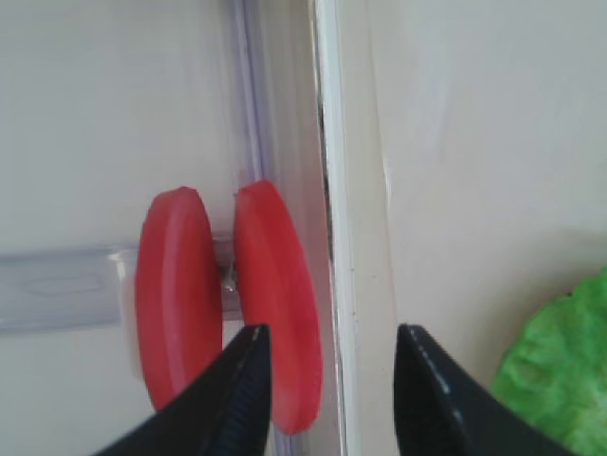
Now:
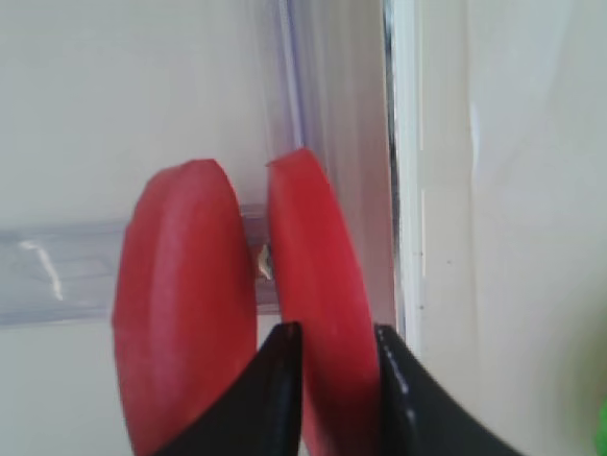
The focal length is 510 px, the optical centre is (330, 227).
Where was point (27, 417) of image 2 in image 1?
[14, 423]
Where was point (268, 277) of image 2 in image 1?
[231, 289]
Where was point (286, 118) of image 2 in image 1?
[247, 164]
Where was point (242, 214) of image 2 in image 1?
[213, 238]
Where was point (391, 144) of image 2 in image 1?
[325, 180]
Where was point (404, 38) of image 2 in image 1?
[333, 108]
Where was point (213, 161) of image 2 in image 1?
[195, 191]
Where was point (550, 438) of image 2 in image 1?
hidden
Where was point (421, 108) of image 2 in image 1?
[348, 157]
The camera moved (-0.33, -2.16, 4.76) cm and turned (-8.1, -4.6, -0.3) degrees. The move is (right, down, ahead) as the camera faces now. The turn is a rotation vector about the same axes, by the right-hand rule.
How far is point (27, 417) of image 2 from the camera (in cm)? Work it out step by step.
In image 1: (14, 423)
Lens distortion: small
With the camera's turn undone = (14, 423) rotated by (8.1, 4.6, 0.3) degrees = (79, 336)
Parallax in y = 336 - 417 = -81 px
Pixels from centre = 336 - 227 = 109 px
Depth = (focal length · move down - pixels from centre · move ahead) / parallax = (510 · (-2.16) - 109 · 4.76) / (-81) = (-1101.6 - 518.84) / (-81) = -1620.44 / (-81) = 20.0 cm
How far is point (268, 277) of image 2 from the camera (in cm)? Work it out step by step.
In image 1: (231, 289)
Lens distortion: small
With the camera's turn undone = (231, 289) rotated by (8.1, 4.6, 0.3) degrees = (273, 216)
Parallax in y = 216 - 277 = -61 px
Pixels from centre = 216 - 227 = -11 px
Depth = (focal length · move down - pixels from centre · move ahead) / parallax = (510 · (-2.16) - (-11) · 4.76) / (-61) = (-1101.6 - (-52.36)) / (-61) = -1049.24 / (-61) = 17.2 cm
